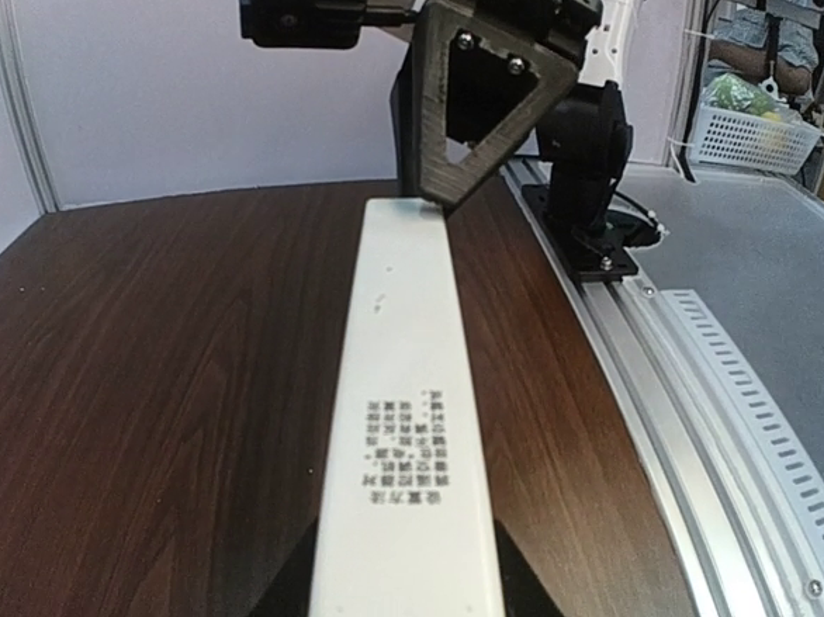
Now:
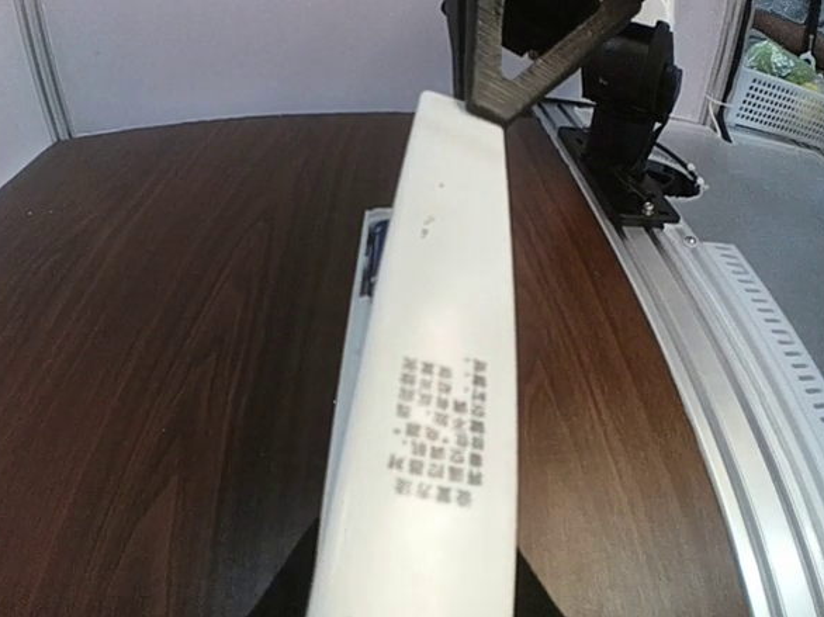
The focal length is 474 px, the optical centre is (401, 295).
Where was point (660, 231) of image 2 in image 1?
[619, 284]
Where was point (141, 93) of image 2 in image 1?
[123, 166]
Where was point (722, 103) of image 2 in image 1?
[683, 143]
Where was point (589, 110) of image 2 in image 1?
[549, 167]
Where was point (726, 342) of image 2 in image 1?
[682, 389]
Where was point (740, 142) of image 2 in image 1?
[703, 180]
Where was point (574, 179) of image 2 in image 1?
[536, 238]
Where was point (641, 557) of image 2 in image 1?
[596, 599]
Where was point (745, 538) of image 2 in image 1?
[700, 576]
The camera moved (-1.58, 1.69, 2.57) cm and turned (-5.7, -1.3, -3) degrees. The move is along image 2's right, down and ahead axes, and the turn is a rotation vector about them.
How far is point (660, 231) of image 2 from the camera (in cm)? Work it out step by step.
Match in image 1: (619, 284)
Lens distortion: too large to triangulate
Depth ≈ 36.4 cm
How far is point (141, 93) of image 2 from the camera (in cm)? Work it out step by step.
Match in image 1: (123, 166)
Lens distortion: too large to triangulate
Depth ≈ 58.9 cm
